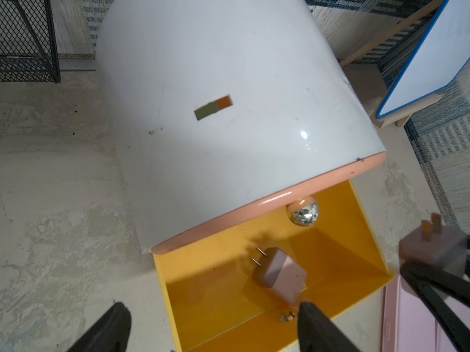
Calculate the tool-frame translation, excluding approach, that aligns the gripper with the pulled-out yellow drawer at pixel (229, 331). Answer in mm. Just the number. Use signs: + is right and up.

(14, -141)

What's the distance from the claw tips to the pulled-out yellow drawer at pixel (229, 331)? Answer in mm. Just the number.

163

